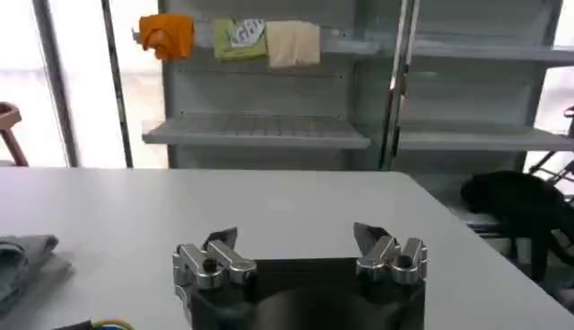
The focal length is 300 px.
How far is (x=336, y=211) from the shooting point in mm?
495

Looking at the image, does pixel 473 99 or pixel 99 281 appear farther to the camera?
pixel 473 99

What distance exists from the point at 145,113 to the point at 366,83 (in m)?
1.220

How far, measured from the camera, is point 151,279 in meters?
0.326

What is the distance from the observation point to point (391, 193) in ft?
1.873

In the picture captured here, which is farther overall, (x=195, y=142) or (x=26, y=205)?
(x=195, y=142)

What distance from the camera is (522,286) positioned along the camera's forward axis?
0.339m

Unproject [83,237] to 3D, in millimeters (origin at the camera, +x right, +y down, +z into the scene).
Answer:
(-278, 89, 395)

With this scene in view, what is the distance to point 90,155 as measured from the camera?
1.790 m

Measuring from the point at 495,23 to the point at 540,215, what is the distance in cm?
93.7

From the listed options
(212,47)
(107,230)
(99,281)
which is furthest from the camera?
(212,47)

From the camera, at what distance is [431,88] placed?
1.491 meters

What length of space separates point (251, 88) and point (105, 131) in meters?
0.956

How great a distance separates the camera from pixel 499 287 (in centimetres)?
33.6

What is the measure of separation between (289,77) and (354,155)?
1.667ft

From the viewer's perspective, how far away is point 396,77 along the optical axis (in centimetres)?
101.7

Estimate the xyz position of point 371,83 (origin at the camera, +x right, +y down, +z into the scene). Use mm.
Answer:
(347, -371, 1266)

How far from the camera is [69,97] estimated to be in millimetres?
1676

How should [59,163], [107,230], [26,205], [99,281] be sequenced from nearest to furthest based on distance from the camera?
[99,281] → [107,230] → [26,205] → [59,163]

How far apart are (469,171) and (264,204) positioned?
5.000 ft

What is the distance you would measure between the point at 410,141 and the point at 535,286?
0.933m

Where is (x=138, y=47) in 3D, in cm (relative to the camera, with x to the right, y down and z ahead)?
(-80.7, -65.6, 156.3)

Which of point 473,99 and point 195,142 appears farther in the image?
point 473,99
